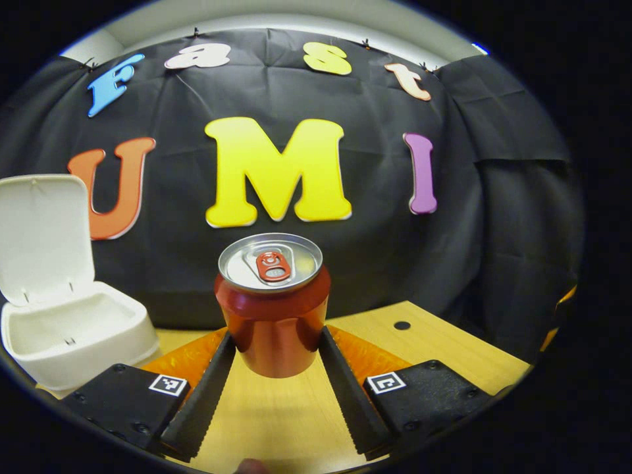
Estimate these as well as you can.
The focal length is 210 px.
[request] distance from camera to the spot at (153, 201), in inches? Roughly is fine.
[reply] About 15 in from the camera.
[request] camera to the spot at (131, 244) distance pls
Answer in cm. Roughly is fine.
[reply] The camera is 37 cm from the spot at (131, 244).
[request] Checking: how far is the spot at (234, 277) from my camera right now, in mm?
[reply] 88 mm or so.
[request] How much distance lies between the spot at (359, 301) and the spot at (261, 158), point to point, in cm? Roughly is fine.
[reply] About 52 cm.
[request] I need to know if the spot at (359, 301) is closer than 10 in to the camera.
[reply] Nope
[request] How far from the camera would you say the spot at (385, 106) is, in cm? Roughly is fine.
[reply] Roughly 54 cm.
